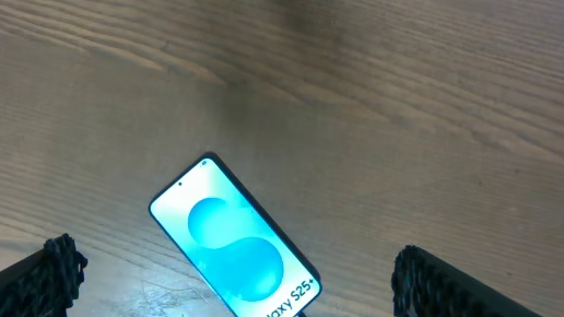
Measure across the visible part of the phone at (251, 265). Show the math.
Real size ≈ 15.7 cm
Edge pixels: (177, 178), (295, 316)
Apparent size = √((295 - 177)² + (316 - 178)²) = 182 px
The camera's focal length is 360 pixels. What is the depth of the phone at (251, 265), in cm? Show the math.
Depth = focal length × real size / apparent size = 360 × 15.7 / 182 = 31.1 cm
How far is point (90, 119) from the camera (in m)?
0.33
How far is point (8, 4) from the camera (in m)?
0.35
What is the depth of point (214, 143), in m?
0.33
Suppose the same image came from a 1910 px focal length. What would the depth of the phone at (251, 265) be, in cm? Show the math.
Depth = focal length × real size / apparent size = 1910 × 15.7 / 182 = 164.8 cm
